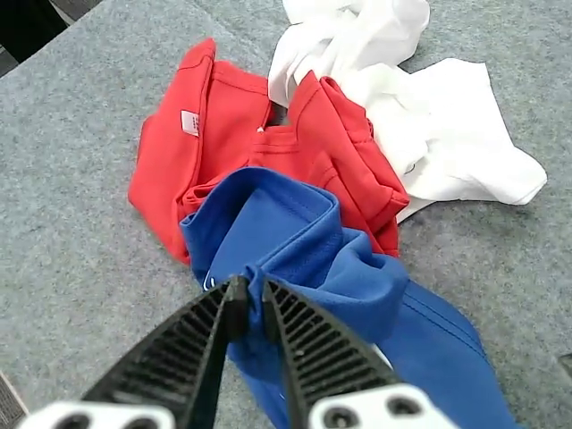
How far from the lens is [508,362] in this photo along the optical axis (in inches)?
9.62

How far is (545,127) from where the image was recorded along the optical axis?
0.295m

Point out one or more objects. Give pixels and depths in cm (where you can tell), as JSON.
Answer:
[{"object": "blue shirt", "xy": [294, 232]}, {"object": "red shirt", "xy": [180, 151], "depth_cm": 29.0}, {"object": "white shirt", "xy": [447, 134], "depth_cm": 28.7}]

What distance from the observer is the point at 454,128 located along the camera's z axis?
289 millimetres

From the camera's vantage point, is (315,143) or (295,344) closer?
(295,344)

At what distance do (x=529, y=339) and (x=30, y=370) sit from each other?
324 millimetres

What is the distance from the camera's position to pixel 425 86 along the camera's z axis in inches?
12.49

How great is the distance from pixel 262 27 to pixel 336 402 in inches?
13.74

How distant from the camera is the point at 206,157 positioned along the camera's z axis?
29.7cm

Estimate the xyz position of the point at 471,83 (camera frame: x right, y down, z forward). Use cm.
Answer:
(15.0, -9.8, 31.4)

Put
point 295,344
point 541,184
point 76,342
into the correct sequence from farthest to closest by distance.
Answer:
point 76,342 → point 541,184 → point 295,344

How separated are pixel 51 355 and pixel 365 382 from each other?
27.0 centimetres

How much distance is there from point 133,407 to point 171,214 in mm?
211

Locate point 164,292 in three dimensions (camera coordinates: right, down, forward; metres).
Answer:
(-0.078, 0.057, 0.285)

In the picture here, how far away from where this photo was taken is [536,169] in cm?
25.3

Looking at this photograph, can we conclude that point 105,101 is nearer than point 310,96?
No

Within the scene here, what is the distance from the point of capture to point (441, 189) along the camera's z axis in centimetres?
27.1

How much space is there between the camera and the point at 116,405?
0.245 ft
